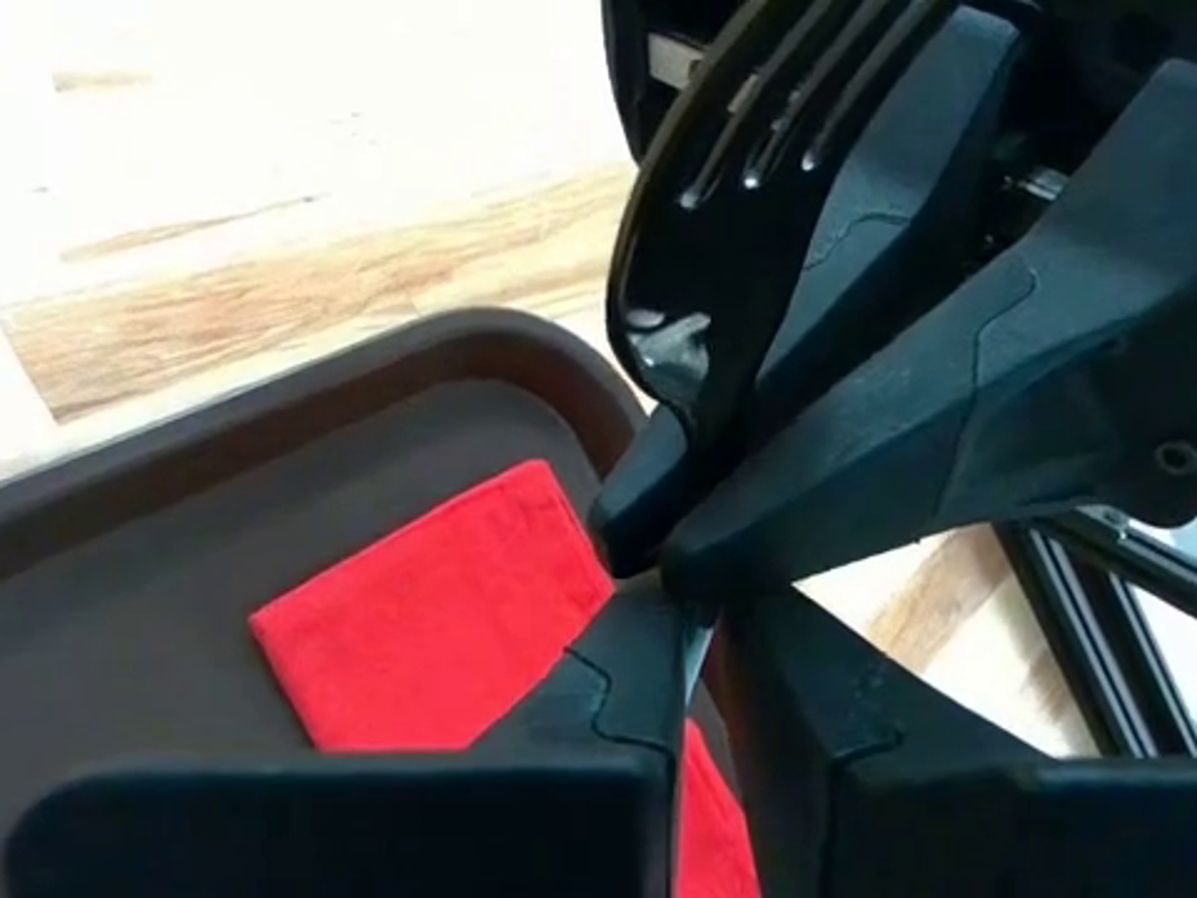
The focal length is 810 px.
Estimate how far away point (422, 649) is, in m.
0.27
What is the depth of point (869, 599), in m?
0.40
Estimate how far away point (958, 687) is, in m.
0.42
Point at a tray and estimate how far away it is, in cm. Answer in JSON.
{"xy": [46, 652], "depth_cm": 21.5}
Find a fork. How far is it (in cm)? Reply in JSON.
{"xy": [734, 270], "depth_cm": 9.5}
